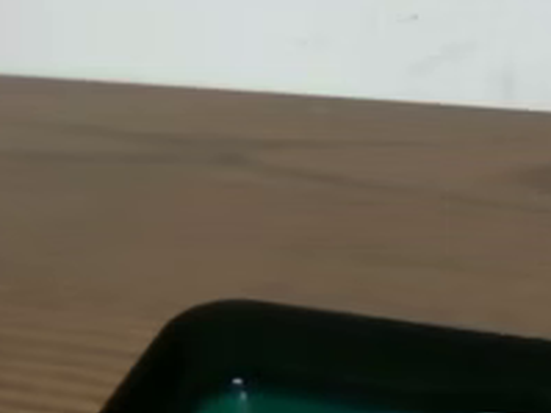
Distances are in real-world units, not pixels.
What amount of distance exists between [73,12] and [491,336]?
1.474 ft

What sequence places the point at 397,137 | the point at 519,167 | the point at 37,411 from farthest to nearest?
the point at 397,137 > the point at 519,167 > the point at 37,411

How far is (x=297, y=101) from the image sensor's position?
0.636 meters

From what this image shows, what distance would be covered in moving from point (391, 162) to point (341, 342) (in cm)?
21.8

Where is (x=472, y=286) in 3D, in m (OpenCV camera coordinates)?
(0.095, 0.039, 0.423)

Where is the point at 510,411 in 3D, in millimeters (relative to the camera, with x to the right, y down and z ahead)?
(89, 78, 329)

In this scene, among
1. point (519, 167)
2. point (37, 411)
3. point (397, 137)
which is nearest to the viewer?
point (37, 411)

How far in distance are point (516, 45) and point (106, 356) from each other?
0.331 m

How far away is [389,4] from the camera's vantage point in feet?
1.934

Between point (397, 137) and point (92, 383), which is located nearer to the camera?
point (92, 383)

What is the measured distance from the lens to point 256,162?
558 mm

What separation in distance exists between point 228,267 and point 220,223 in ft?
0.143

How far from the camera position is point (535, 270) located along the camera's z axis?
430 millimetres

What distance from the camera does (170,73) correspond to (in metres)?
0.670

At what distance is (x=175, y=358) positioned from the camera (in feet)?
1.148

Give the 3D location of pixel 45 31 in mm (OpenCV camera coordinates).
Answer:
(-159, -123, 687)

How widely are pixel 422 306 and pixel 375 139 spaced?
18.2cm

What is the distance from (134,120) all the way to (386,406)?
1.107 feet

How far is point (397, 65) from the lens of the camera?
608mm

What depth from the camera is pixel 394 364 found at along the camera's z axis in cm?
34.0

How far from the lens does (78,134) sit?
24.21 inches
